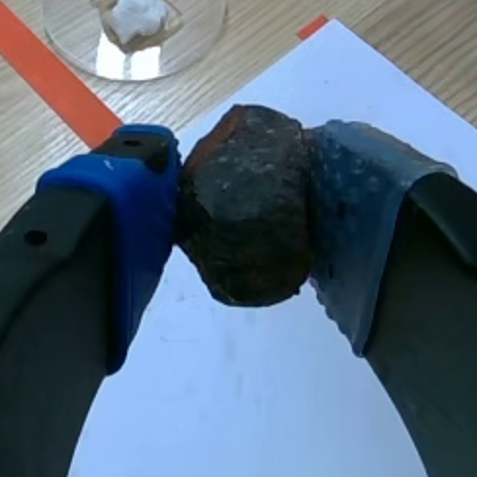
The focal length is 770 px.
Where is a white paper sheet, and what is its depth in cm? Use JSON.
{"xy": [249, 476], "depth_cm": 28.0}
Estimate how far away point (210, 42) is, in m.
0.381
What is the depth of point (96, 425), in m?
0.289
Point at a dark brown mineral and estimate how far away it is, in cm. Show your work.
Position in the image: (243, 202)
Edges: (178, 206), (309, 206)
Span in the image = 309 - 178 = 131 px
Physical span ≈ 2.2 cm
Distance = focal length * physical span / span in the image = 770 * 2.2 / 131 = 12.9 cm
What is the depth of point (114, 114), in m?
0.360
